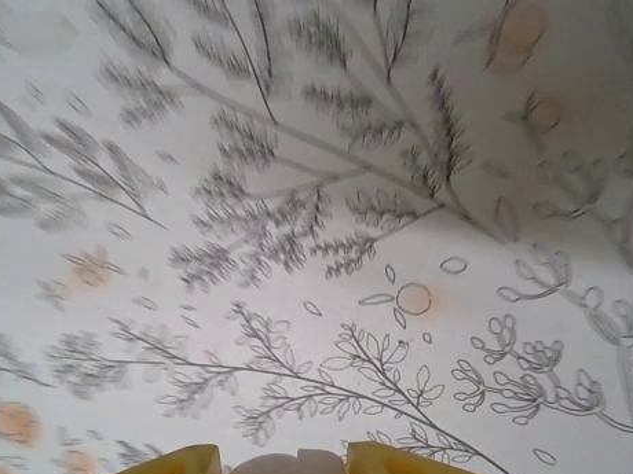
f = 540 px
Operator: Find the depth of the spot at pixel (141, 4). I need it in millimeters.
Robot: 138 millimeters or so.
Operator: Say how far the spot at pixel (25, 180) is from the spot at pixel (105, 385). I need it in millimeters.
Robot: Best guess: 69 millimeters.
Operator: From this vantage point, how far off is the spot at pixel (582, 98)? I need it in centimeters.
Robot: It's roughly 12.9 centimeters from the lens.
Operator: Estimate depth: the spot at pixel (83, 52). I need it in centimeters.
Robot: Close to 14.3 centimeters.
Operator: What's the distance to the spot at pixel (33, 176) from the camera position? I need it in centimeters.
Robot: The camera is 15.5 centimeters from the spot at pixel (33, 176).
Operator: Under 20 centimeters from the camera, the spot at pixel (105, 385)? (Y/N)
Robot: Y
